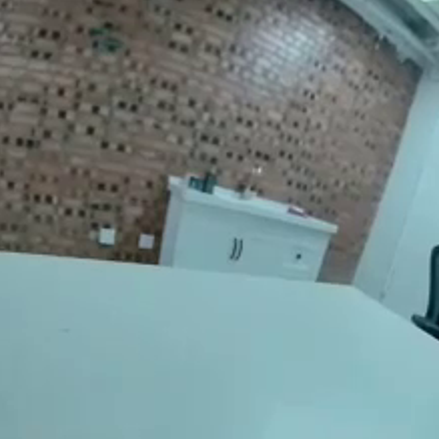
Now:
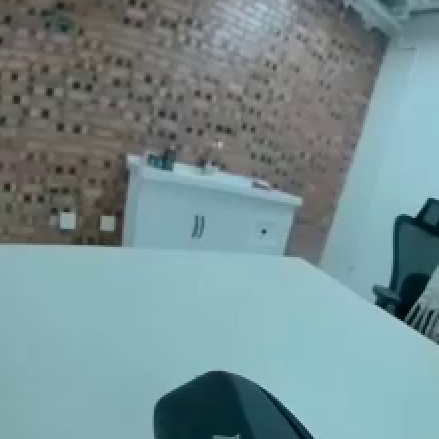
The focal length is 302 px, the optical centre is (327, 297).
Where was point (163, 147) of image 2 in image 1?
[203, 170]
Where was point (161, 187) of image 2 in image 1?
[200, 209]
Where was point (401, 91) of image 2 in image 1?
[435, 121]
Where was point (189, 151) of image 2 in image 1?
[228, 175]
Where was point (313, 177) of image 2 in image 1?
[347, 205]
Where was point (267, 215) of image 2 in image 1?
[302, 241]
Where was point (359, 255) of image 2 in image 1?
[390, 283]
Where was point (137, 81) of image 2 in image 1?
[180, 104]
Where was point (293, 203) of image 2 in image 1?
[328, 230]
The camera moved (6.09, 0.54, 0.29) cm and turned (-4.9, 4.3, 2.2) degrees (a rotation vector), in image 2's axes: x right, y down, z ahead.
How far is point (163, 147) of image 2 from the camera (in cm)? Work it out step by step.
Match in image 1: (203, 170)
Lens distortion: too large to triangulate
Estimated depth ≈ 163.0 cm
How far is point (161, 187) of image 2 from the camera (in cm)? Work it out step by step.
Match in image 1: (200, 209)
Lens distortion: too large to triangulate
Estimated depth ≈ 134.6 cm
